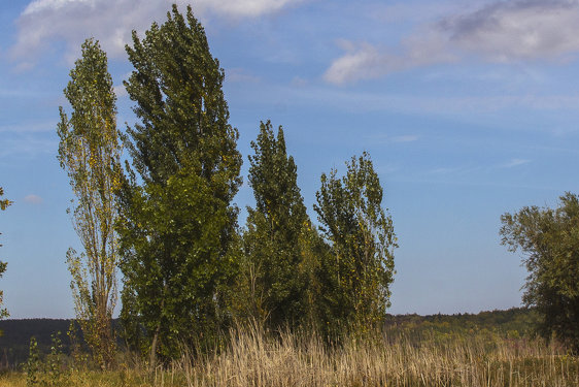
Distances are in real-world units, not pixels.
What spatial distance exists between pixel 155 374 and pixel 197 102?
403 inches

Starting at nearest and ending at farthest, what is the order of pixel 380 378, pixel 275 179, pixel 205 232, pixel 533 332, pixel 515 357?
pixel 380 378, pixel 515 357, pixel 205 232, pixel 275 179, pixel 533 332

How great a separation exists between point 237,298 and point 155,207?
12.7 ft

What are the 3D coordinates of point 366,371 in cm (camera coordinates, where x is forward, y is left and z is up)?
(1687, -162, -367)

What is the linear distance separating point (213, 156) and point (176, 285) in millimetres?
4838

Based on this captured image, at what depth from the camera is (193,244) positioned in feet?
83.7

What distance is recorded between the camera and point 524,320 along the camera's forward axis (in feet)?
198

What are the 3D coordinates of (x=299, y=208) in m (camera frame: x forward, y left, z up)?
(31.18, -0.40, -0.58)

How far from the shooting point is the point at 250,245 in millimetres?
28815

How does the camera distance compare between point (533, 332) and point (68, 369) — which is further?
point (533, 332)

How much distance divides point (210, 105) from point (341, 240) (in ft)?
22.0

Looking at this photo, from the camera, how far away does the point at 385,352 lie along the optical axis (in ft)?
58.9

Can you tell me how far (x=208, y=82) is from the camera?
28.4m

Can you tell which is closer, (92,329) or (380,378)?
(380,378)

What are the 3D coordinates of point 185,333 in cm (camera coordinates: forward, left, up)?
(2567, 323, -437)

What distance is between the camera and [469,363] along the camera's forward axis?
18.3m

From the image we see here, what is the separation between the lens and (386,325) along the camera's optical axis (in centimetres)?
2562

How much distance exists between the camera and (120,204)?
28.8m

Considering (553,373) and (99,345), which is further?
(99,345)

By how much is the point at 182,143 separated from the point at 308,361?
37.6 feet

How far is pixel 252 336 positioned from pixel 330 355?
1943 millimetres

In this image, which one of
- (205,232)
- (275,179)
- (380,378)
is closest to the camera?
(380,378)

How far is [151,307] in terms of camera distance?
25.9 meters
